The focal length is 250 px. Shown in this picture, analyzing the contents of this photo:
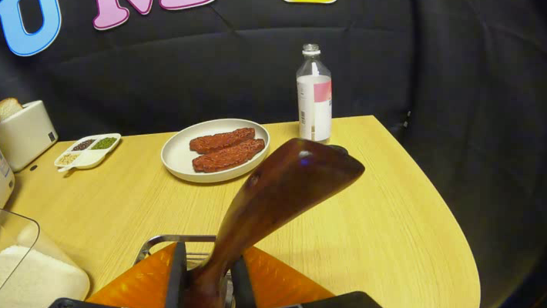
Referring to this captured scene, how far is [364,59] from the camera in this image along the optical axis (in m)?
0.617

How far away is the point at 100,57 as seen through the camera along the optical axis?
0.506 m

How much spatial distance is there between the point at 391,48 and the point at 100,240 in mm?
834

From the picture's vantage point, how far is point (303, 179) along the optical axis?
8.1cm

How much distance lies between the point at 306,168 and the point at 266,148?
0.345 meters

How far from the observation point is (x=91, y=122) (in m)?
0.616

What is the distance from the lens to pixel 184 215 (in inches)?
12.13

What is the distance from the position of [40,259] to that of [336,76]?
72.2cm

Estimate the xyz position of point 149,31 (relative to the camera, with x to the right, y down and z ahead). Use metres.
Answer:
(-0.295, -0.357, 0.495)

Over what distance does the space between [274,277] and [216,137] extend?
0.400 metres

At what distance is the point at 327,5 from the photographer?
0.520 m

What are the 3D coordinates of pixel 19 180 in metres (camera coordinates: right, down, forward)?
(-0.614, 0.097, 0.368)

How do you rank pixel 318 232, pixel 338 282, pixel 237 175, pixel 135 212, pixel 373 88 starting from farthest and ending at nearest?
1. pixel 373 88
2. pixel 237 175
3. pixel 135 212
4. pixel 318 232
5. pixel 338 282

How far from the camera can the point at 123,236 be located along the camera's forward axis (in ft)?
0.880

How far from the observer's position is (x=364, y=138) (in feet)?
1.482

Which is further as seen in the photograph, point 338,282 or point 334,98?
point 334,98

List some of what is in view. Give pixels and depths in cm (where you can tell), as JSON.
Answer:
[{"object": "metal chopstick holder", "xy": [159, 243]}, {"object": "brown wooden spoon", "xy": [283, 189], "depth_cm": 8.3}, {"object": "yellow table", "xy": [387, 239], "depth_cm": 25.1}, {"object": "small bottle", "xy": [315, 95], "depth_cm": 39.2}]

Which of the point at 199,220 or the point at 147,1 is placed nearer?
the point at 199,220
